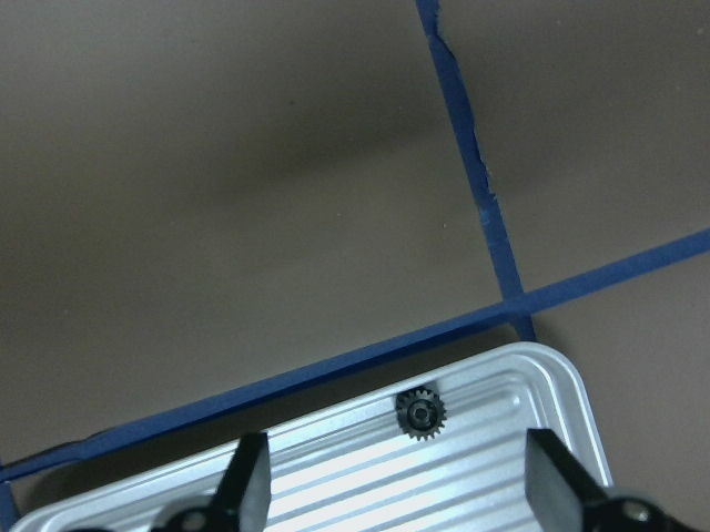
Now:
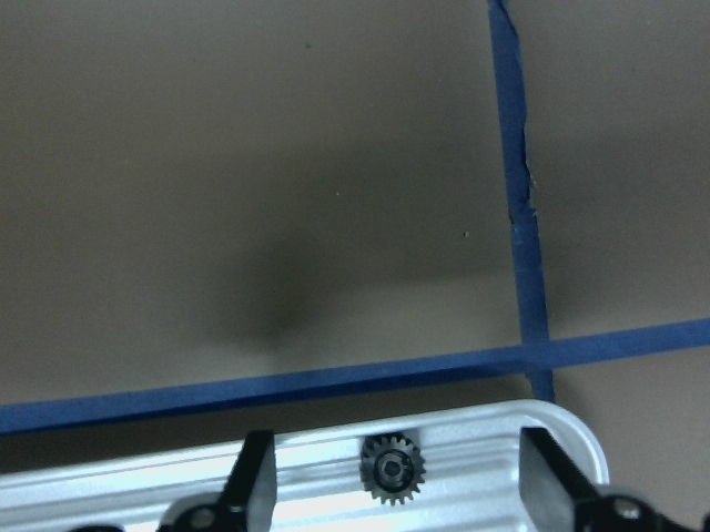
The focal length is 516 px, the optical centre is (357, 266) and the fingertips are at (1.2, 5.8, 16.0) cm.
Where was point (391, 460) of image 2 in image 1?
[419, 407]
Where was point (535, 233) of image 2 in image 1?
[497, 212]
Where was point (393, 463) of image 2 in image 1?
[421, 410]
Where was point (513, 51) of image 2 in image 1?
[453, 72]
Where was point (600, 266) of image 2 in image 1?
[554, 227]
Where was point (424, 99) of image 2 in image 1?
[390, 126]
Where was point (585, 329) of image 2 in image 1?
[550, 279]
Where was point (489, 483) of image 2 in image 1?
[497, 410]
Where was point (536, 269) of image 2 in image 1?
[504, 241]
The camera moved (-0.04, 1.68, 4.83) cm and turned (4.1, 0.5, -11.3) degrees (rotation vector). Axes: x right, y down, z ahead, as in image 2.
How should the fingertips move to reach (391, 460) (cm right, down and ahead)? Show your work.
In image 1: (419, 407)
Lens distortion: small
Without the rotation = (419, 407) rotated by (-4.1, -0.5, 11.3) degrees = (383, 456)
Shift in x = 383 - 391 = -8 px, too small to triangulate
Depth by eye ≈ 16.7 cm
Right of the camera = (x - centre x) · depth / focal length = (391 - 357) · 16.7 / 516 = 1.1 cm
Down from the camera = (y - centre y) · depth / focal length = (460 - 266) · 16.7 / 516 = 6.3 cm
From the fingertips = (right, down, depth) - fingertips = (1.1, 6.3, 16.7) - (1.2, 5.8, 16.0) = (-0.1, 0.5, 0.7) cm
Would closing now pinch that exact spot? maybe
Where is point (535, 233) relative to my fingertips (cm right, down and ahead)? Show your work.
In image 1: (497, 212)
Lens distortion: small
Without the rotation = (497, 212) rotated by (-4.1, -0.5, 11.3) degrees = (496, 277)
Shift in y = 277 - 233 = 44 px
Pixels from centre = 277 - 266 = 11 px
Depth = (focal length · move down - pixels from centre · move ahead) / shift = (516 · 1.68 - 11 · 4.83) / 44 = (866.88 - 53.13) / 44 = 813.75 / 44 = 18.5 cm
Right of the camera = (x - centre x) · depth / focal length = (535 - 357) · 18.5 / 516 = 6.4 cm
Down from the camera = (y - centre y) · depth / focal length = (233 - 266) · 18.5 / 516 = -1.2 cm
From the fingertips = (right, down, depth) - fingertips = (6.4, -1.2, 18.5) - (1.2, 5.8, 16.0) = (5.2, -7.0, 2.5) cm
Would closing now pinch that exact spot? no
